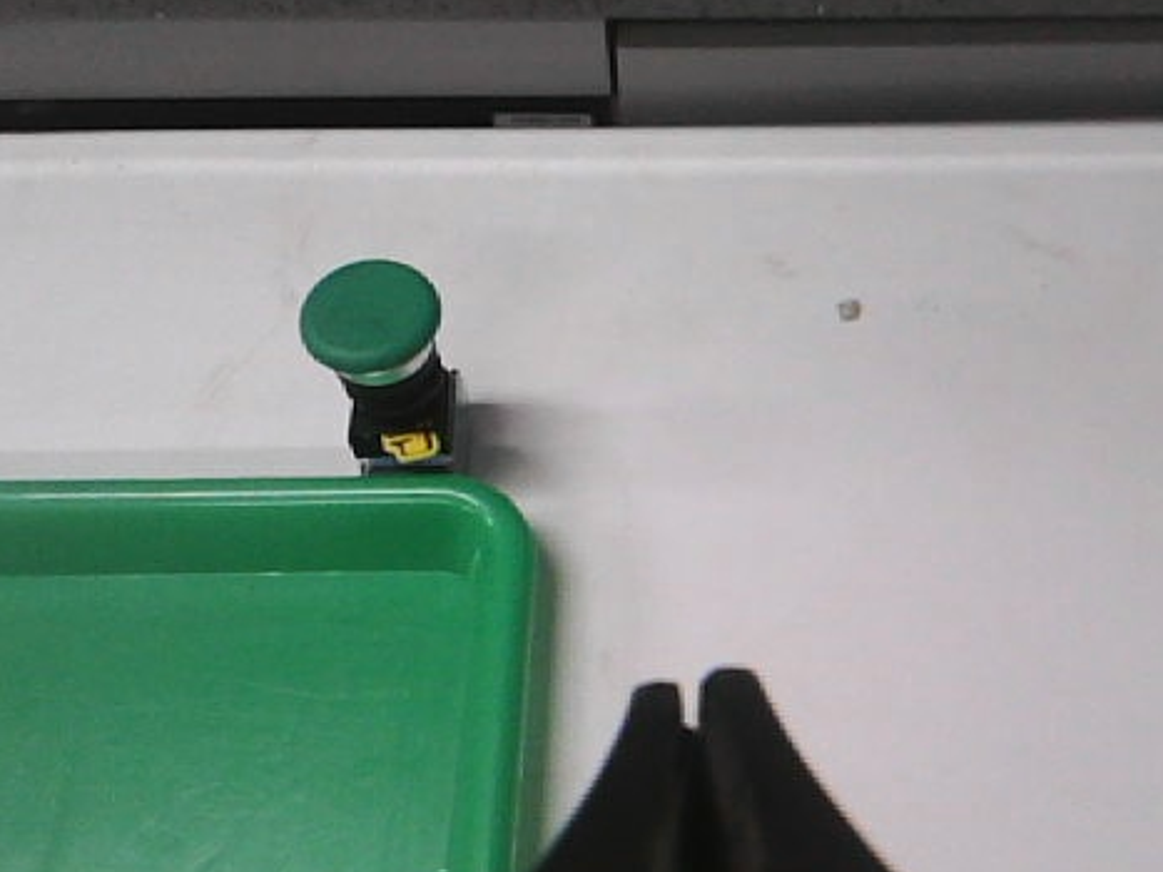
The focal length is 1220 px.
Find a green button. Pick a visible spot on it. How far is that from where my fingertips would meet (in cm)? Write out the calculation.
Where the fingertips would meet: at (715, 771), depth ≈ 11.7 cm
Green button: at (374, 312), depth ≈ 33.6 cm
Forward = object depth − fingertip depth = 33.6 − 11.7 = 21.9 cm
Right of the fingertips ≈ -8.8 cm
Down from the fingertips ≈ -6.5 cm
Total distance = √(forward² + right² + down²) = √(21.9² + (-8.8)² + (-6.5)²) = 24.5 cm
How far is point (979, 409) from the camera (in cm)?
40.9
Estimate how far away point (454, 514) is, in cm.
36.3
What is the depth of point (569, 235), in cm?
45.6
